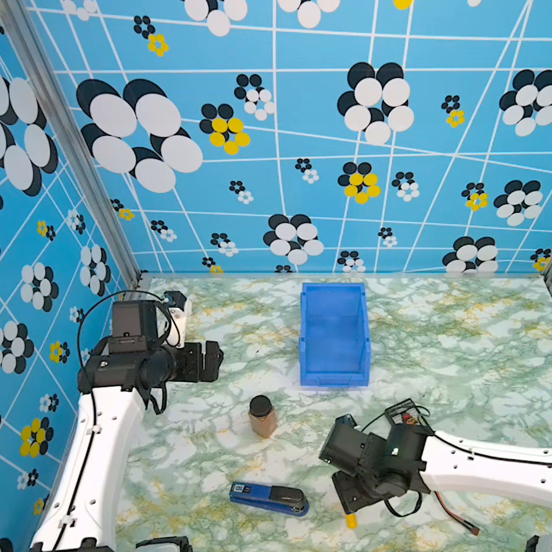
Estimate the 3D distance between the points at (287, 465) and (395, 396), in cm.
28.5
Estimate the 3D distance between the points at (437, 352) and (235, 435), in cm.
51.4
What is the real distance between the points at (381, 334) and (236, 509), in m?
0.525
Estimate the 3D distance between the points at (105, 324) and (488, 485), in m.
0.995
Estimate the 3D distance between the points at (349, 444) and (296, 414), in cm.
36.0
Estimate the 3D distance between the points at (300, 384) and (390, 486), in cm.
44.4
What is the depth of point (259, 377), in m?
1.025
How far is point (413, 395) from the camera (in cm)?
99.0
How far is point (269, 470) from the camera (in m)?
0.889
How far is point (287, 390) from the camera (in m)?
1.002
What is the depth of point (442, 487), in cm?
53.4
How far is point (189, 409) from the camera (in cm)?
97.2
